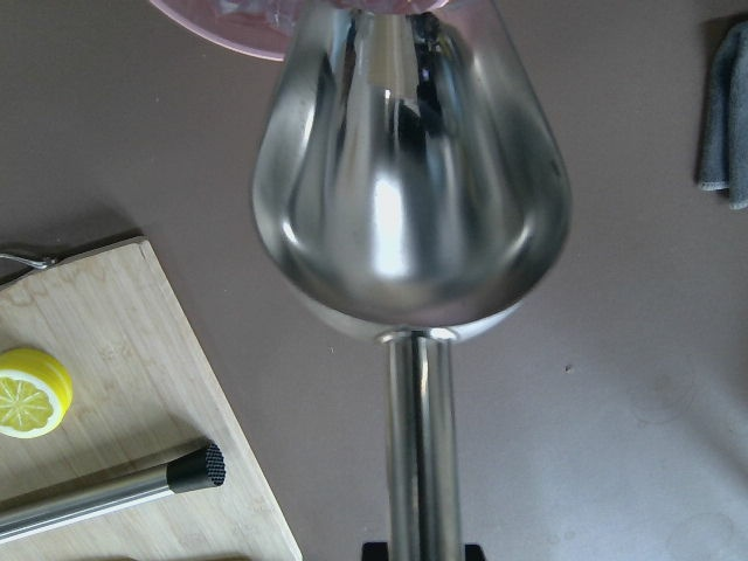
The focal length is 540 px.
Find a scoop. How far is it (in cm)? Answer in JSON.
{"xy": [411, 198], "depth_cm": 12.8}
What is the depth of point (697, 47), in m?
0.353
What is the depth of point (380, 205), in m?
0.128
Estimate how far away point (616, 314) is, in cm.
42.7
